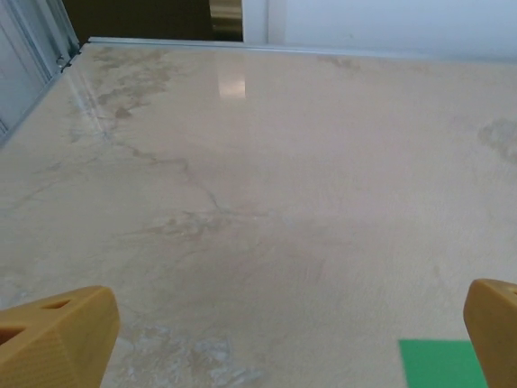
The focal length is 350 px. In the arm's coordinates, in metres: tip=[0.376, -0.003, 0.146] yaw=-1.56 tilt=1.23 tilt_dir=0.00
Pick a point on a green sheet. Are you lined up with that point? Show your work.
Green sheet: pixel (437, 364)
Going straight down, the gripper lands: below the picture
Gap right in the picture ≈ 0.094 m
Gap up in the picture ≈ 0.022 m
Picture right, in the arm's axes = (cos(yaw), sin(yaw)) = (cos(-1.56), sin(-1.56)) = (0.011, -1.000)
Picture up, in the arm's axes = (-sin(yaw), cos(yaw)) = (1.000, 0.011)
Move = gap right × picture right + gap up × picture up = 0.094 × (0.011, -1.000) + 0.022 × (1.000, 0.011) = (0.023, -0.094) m
Goal = tip + move = (0.376, -0.003) + (0.023, -0.094) = (0.399, -0.097) m
Length of the move = √(0.023² + (-0.094)²) = 0.097 m
Lined up (within 0.02 m)? 0.097 ≥ 0.02, so no
